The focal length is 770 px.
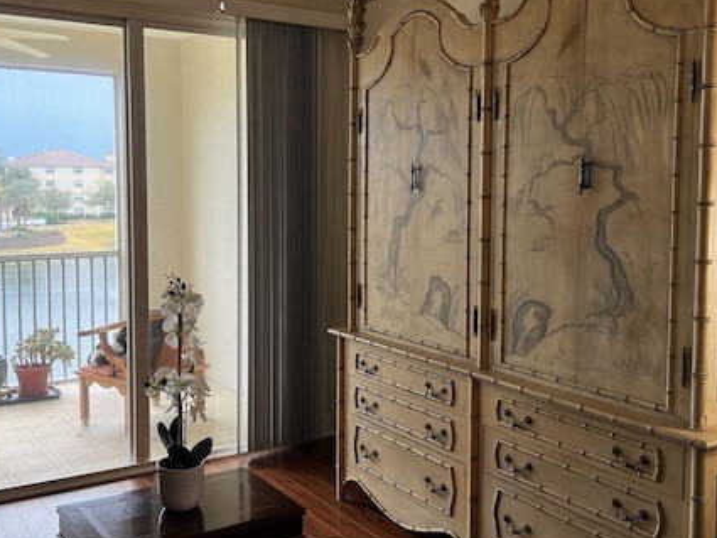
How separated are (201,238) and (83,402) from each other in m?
1.02

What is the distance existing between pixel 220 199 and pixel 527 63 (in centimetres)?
201

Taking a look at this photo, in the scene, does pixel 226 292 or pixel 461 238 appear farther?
pixel 226 292

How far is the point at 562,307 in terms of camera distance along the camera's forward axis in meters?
2.52

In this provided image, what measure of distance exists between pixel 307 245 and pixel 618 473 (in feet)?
7.45

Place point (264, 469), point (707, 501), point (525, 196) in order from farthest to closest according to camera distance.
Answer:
1. point (264, 469)
2. point (525, 196)
3. point (707, 501)

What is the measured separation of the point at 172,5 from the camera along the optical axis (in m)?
3.68

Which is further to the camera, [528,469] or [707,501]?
[528,469]

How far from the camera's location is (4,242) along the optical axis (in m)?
3.50

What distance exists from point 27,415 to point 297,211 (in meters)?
1.70

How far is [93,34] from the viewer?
11.9ft

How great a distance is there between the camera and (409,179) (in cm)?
313

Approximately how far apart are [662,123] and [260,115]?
229cm

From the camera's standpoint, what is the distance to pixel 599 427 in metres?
2.38

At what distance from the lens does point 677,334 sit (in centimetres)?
218

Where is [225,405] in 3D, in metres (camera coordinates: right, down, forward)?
(-0.74, 0.76, 4.27)

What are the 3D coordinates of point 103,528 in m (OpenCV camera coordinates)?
(-0.70, 0.72, 2.12)

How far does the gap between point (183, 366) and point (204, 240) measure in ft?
5.69

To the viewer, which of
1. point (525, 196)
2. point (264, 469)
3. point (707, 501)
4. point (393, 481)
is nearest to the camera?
point (707, 501)

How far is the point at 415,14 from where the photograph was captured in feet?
9.94

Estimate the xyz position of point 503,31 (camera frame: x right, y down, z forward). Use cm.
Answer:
(51, -83, 266)

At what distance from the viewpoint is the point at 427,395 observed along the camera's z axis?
10.0ft

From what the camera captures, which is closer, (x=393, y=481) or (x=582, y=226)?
(x=582, y=226)
